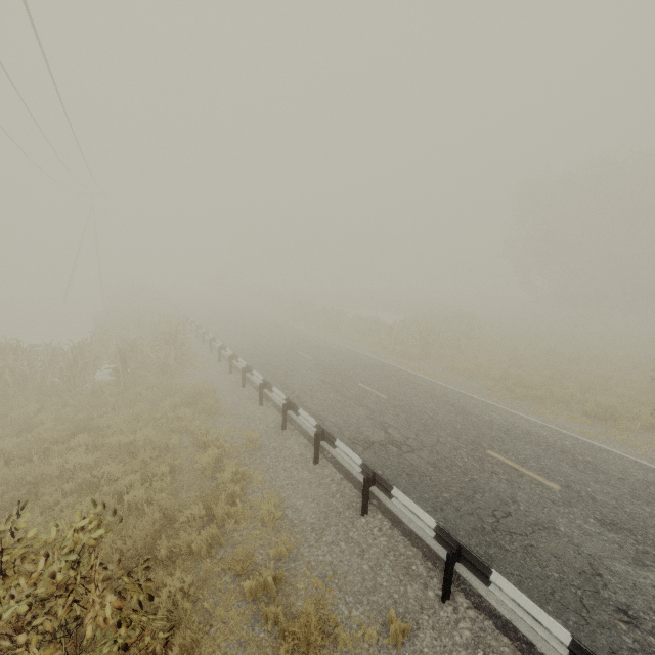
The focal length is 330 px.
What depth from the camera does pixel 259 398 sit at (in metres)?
11.8

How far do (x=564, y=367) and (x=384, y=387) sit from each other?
1084 cm

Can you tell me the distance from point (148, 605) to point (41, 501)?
11.4 ft

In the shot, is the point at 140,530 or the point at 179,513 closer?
the point at 140,530

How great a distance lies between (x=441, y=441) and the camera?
9320 millimetres

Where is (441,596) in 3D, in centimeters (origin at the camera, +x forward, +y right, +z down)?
(506, 176, 415)

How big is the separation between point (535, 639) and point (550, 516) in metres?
2.73

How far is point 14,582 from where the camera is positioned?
3.15 m

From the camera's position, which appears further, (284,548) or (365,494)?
(365,494)

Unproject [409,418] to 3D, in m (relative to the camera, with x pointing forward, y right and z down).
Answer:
(10.73, 2.70, 2.97)

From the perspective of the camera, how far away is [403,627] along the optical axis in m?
4.50

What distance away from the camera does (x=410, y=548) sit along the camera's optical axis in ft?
19.6

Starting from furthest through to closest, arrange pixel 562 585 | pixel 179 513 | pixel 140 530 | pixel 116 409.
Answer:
pixel 116 409 > pixel 179 513 > pixel 140 530 > pixel 562 585

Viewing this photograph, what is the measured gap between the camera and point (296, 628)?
4273mm

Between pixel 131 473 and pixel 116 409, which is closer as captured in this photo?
pixel 131 473

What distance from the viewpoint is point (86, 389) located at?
12.1 m

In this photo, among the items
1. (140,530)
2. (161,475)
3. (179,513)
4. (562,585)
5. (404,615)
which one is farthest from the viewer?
(161,475)

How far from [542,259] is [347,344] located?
26.7 m

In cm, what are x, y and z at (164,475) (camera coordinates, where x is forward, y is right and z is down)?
(801, -399, 362)
